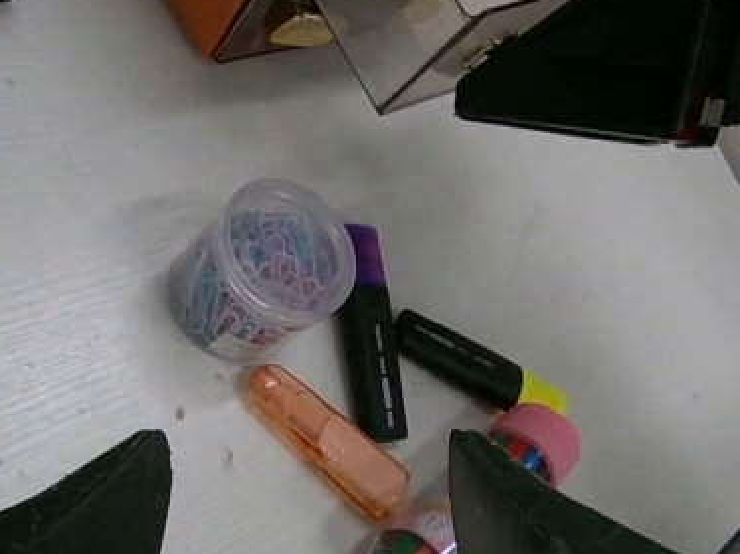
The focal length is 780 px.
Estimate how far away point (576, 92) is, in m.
0.284
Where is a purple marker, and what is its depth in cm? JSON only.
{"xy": [365, 319], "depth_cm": 35.7}
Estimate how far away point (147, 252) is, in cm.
32.3
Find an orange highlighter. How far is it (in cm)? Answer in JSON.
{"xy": [361, 469], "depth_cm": 33.1}
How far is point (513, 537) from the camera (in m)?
0.094
